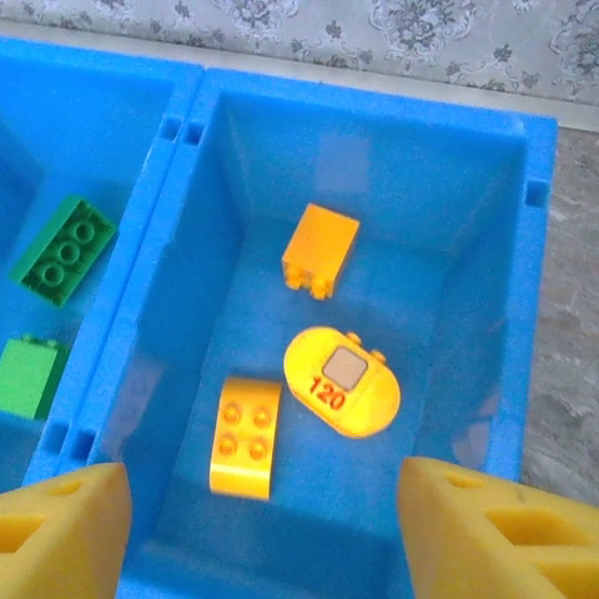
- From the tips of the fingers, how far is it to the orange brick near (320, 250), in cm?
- I estimate 19.1 cm.
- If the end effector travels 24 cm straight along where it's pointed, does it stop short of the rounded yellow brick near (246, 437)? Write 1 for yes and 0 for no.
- 0
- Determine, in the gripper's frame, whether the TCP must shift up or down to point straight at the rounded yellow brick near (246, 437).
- Move the gripper down.
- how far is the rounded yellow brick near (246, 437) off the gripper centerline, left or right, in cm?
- Roughly 0.7 cm left.
